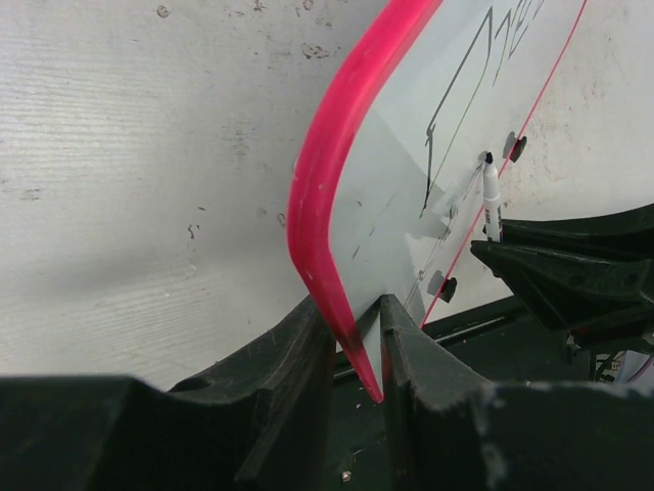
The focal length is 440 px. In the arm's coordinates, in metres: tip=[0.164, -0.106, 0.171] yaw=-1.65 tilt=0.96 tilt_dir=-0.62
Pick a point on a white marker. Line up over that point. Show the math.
White marker: pixel (494, 222)
Spot straight below the gripper: (209, 254)
Offset right in the picture ~ 0.155 m
Offset up in the picture ~ 0.021 m
Picture right, in the arm's axes = (cos(yaw), sin(yaw)) = (cos(-1.65), sin(-1.65)) = (-0.079, -0.997)
Picture up, in the arm's axes = (-sin(yaw), cos(yaw)) = (0.997, -0.079)
Move = offset right * picture right + offset up * picture up = 0.155 * (-0.079, -0.997) + 0.021 * (0.997, -0.079) = (0.009, -0.156) m
Target = tip + move = (0.164, -0.106) + (0.009, -0.156) = (0.173, -0.262) m
Distance to move = sqrt(0.009**2 + (-0.156)**2) = 0.156 m
Lined up before moving (within 0.02 m)? 0.156 >= 0.02, so no
